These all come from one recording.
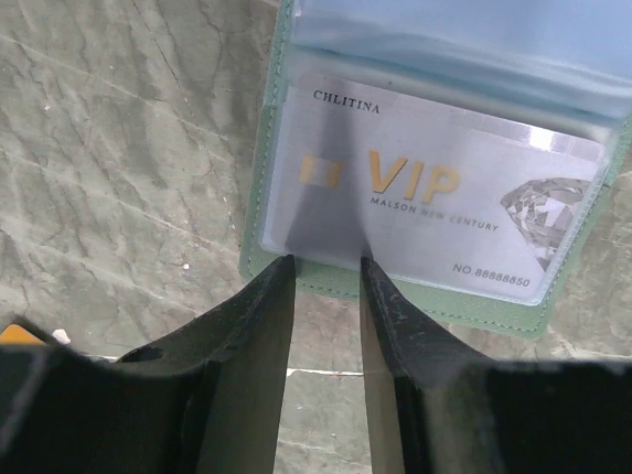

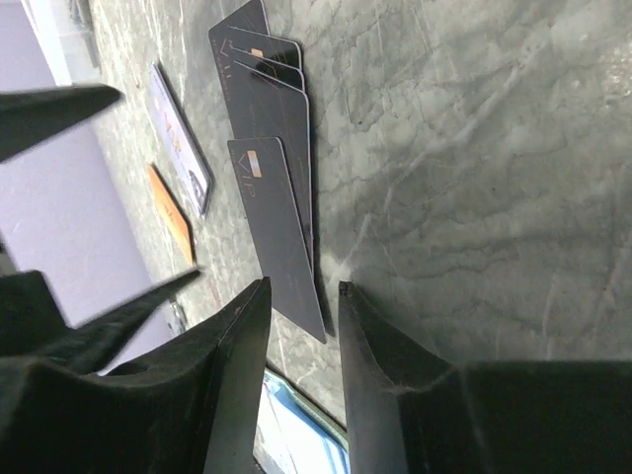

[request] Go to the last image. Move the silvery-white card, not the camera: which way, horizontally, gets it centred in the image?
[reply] right
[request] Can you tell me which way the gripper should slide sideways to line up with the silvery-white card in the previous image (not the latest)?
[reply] right
